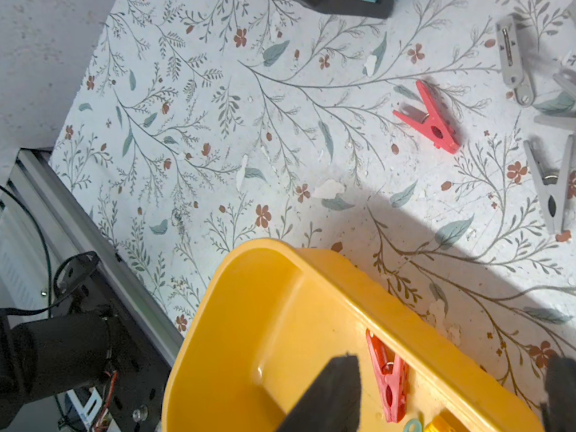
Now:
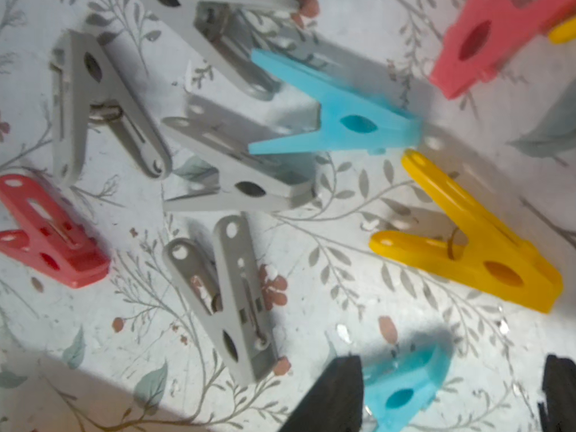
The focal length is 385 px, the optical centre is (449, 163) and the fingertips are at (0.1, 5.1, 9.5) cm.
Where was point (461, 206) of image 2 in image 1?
out of view
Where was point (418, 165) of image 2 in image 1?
out of view
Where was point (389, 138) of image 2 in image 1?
out of view
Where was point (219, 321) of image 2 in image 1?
[550, 190]
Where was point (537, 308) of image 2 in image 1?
out of view
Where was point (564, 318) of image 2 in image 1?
out of view
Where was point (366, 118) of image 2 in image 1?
out of view
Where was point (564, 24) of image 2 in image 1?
out of view
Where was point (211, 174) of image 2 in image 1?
[575, 108]
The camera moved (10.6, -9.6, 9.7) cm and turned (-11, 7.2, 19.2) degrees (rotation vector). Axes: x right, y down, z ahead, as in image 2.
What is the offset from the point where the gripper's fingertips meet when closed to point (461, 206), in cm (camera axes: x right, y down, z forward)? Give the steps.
In image 1: out of view, so can't triangulate
Estimated depth: about 10.6 cm
Right of the camera = (x - centre x) * depth / focal length = (461 - 449) * 10.6 / 385 = 0.3 cm
Down from the camera = (y - centre y) * depth / focal length = (206 - 163) * 10.6 / 385 = 1.2 cm
Offset = (right, down, depth) - fingertips = (0.3, 1.2, 10.6) - (0.1, 5.1, 9.5) = (0.2, -3.9, 1.1) cm
Would closing now pinch that exact spot? no
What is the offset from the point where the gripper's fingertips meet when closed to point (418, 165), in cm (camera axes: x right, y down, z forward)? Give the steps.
In image 1: out of view, so can't triangulate
Estimated depth: about 10.9 cm
Right of the camera = (x - centre x) * depth / focal length = (418 - 449) * 10.9 / 385 = -0.9 cm
Down from the camera = (y - centre y) * depth / focal length = (165 - 163) * 10.9 / 385 = 0.1 cm
Offset = (right, down, depth) - fingertips = (-0.9, 0.1, 10.9) - (0.1, 5.1, 9.5) = (-1.0, -5.0, 1.4) cm
Would closing now pinch that exact spot? no
